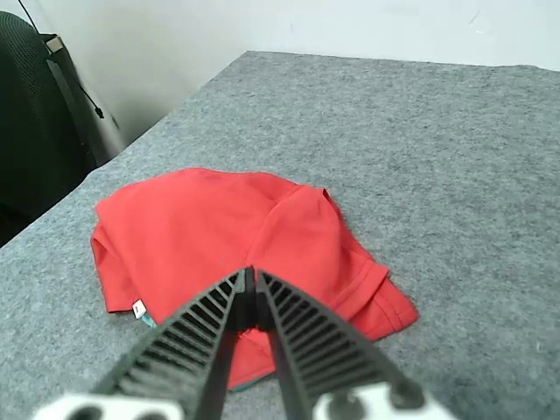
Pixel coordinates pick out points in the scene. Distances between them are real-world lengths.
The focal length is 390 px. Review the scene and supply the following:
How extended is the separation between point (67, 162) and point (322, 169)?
1.263 feet

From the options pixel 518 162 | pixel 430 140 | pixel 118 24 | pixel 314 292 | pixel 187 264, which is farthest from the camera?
pixel 118 24

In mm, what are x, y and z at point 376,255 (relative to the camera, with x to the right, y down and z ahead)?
(73, 34, 293)

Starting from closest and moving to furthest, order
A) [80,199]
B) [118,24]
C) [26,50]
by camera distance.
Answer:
[80,199], [26,50], [118,24]

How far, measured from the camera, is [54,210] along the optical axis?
422 millimetres

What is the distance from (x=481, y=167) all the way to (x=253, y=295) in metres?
0.284

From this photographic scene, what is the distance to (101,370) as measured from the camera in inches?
10.92

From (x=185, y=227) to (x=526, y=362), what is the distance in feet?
0.748

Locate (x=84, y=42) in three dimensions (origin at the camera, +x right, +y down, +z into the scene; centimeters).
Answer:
(-41.0, -35.6, 83.7)

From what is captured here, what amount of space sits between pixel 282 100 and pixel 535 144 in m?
0.273

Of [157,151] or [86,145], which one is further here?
[86,145]

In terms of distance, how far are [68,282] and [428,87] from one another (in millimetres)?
410

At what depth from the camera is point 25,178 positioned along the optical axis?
634 millimetres

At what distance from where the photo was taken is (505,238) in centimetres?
28.1

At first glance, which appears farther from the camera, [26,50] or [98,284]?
[26,50]

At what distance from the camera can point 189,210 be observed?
0.291 metres

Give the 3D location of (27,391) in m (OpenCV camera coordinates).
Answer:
(-0.177, 0.127, 0.277)

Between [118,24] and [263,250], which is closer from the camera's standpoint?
[263,250]

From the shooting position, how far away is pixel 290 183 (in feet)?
1.087

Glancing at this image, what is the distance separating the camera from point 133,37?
0.740m

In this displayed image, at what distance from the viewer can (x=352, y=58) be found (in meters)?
0.522

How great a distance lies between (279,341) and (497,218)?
0.257 meters

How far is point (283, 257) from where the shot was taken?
260mm
